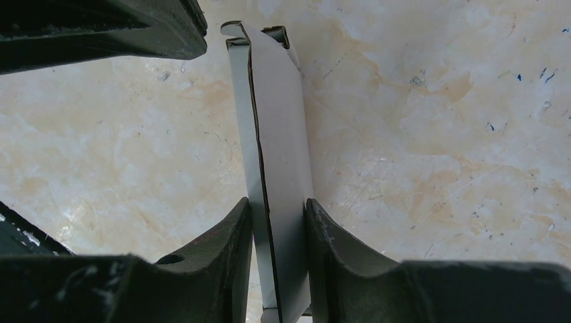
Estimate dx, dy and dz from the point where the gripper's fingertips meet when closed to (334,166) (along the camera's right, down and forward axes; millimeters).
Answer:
(38, -18, 55)

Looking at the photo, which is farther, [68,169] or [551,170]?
[68,169]

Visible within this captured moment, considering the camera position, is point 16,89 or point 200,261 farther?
point 16,89

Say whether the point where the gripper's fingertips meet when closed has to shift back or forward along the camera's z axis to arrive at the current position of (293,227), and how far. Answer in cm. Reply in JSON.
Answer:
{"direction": "back", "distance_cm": 2.1}

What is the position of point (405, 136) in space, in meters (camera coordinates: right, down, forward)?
(0.081, -0.018, 0.196)

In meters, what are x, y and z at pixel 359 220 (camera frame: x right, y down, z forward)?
(0.053, 0.041, 0.210)

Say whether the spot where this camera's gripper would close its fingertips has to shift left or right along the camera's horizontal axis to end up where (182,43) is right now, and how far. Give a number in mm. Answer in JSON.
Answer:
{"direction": "left", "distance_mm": 31}

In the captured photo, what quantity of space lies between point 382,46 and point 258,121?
122 mm

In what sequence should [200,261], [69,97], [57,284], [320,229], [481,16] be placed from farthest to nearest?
[69,97], [481,16], [320,229], [200,261], [57,284]

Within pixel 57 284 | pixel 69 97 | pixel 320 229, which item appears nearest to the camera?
pixel 57 284

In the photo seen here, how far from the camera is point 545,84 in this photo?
7.20 inches

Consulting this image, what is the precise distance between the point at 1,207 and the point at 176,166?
6.11 inches

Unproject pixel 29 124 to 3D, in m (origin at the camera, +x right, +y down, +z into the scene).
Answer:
(-0.194, -0.029, 0.219)

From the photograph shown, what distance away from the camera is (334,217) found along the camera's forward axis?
0.694 feet

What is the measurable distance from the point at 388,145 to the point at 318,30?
89 millimetres

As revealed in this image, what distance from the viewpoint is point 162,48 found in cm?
9.9

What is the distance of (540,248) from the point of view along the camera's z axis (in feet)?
0.665

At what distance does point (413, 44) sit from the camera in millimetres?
185

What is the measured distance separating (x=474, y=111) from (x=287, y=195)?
0.147 meters

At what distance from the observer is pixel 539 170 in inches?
7.59

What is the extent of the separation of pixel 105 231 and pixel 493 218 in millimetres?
291

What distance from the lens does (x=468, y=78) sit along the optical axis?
0.610 ft

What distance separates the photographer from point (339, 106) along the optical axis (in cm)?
19.6

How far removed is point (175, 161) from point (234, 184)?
4.7cm

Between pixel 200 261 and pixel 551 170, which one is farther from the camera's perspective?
pixel 551 170

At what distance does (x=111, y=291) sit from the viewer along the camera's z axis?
0.031m

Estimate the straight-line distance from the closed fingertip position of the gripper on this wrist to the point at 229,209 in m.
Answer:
0.080
